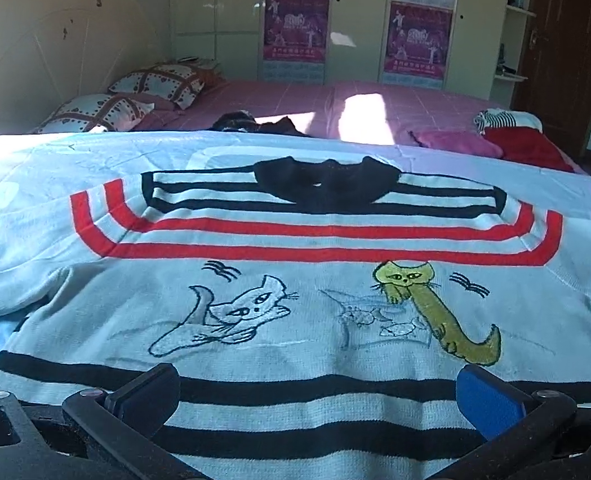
* **distance from camera to the surface at (193, 25):** 2.39 metres.
* **the sweater at (319, 328)/the brown door at (574, 34) closer to camera:** The sweater.
* **est. distance the brown door at (574, 34) to the sweater at (319, 328):** 3.53 metres.
* **the surface at (499, 69) distance to camera:** 2.55 metres.
